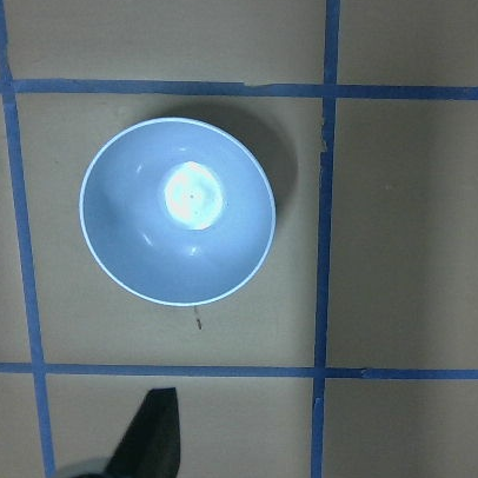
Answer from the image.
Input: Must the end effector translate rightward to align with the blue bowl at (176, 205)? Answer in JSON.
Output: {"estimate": false}
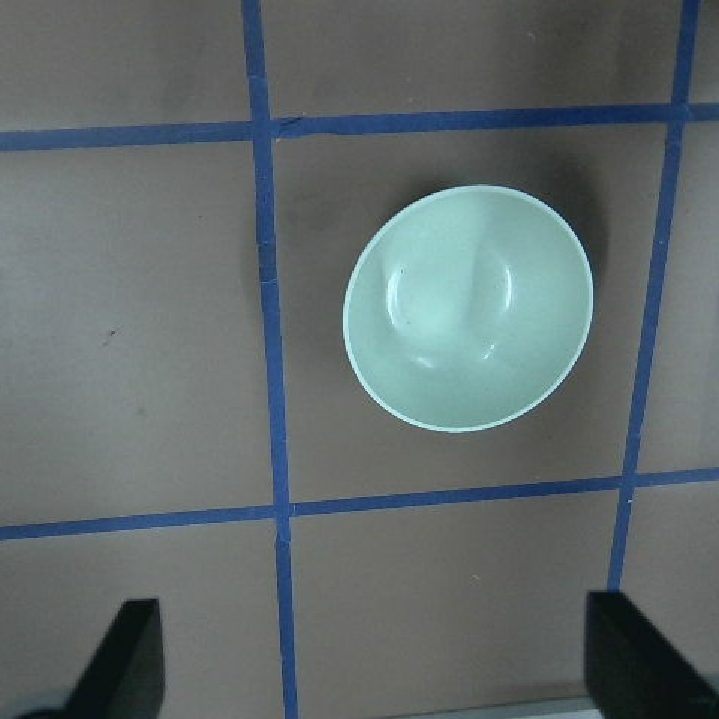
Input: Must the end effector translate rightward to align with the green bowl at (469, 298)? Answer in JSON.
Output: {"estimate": true}
